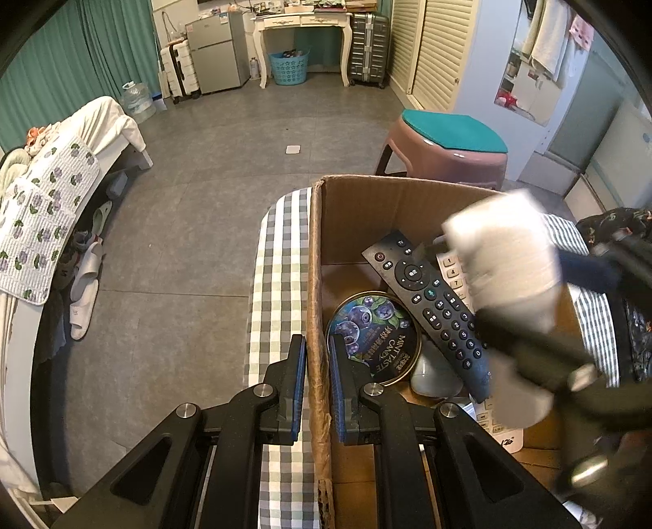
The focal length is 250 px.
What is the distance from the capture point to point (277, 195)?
1.022 m

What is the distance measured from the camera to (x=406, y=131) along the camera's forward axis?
1.640ft

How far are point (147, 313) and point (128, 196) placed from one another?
32.74 inches

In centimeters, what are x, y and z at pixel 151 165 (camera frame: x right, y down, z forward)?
(-104.7, -72.4, 122.0)

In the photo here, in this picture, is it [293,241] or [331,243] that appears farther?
[293,241]

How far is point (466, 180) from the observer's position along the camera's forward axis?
0.494 metres

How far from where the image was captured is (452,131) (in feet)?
1.595

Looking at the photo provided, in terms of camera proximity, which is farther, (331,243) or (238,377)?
(238,377)

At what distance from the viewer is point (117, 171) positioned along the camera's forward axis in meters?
1.127

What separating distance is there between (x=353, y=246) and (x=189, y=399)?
73.9 centimetres

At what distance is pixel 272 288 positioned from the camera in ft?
0.814

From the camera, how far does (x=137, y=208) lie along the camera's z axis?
1045 millimetres

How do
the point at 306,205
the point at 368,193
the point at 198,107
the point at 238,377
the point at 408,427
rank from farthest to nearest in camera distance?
the point at 198,107, the point at 238,377, the point at 306,205, the point at 368,193, the point at 408,427

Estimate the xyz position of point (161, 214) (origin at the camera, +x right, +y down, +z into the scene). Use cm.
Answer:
(-74.4, -31.1, 100.6)

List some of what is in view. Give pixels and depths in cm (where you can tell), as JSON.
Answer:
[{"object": "black remote", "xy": [428, 301], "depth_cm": 16.0}, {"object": "white remote", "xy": [452, 269], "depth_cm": 17.8}, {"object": "cardboard box", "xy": [316, 285]}, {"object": "round tin", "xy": [373, 338], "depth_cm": 16.8}]

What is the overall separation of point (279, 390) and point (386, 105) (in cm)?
205.7

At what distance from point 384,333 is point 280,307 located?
10.8cm

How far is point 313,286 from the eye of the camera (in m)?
0.118
